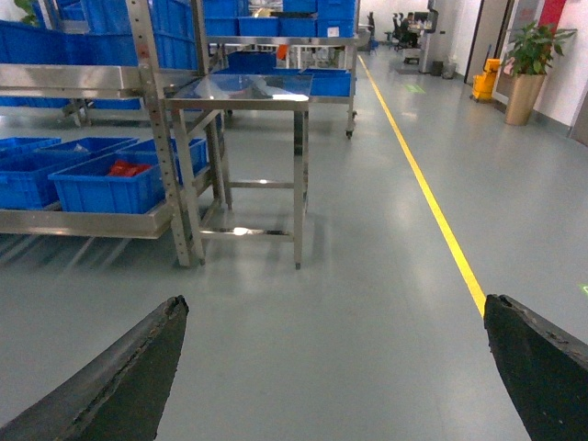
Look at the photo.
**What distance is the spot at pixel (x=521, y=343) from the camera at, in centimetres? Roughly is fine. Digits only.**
9

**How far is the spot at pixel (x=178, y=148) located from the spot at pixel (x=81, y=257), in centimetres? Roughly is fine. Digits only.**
85

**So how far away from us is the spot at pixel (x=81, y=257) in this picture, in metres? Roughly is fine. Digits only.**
1.83

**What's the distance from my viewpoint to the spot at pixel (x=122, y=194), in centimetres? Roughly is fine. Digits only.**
142

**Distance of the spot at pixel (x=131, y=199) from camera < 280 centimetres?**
yep

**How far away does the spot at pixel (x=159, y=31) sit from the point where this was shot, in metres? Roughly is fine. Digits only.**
1.54

